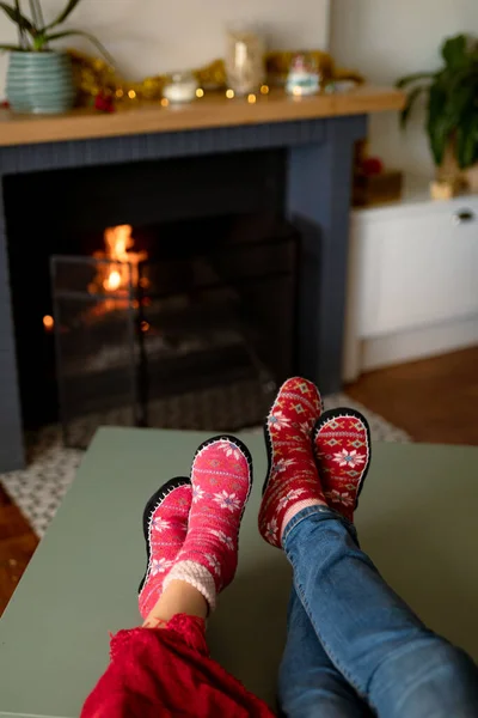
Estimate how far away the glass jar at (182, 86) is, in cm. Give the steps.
Edges: (162, 88), (197, 88)
Actual size: about 9.1 cm
Apparent size = 197 - 162 = 35 px
Focal length: about 860 px
Depth = focal length * actual size / apparent size = 860 * 9.1 / 35 = 223.6 cm
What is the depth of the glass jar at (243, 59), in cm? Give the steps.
Edges: (246, 31), (244, 95)
Actual size: about 17.6 cm
Apparent size = sqrt((246 - 244)^2 + (95 - 31)^2) = 64 px
Depth = focal length * actual size / apparent size = 860 * 17.6 / 64 = 236.5 cm
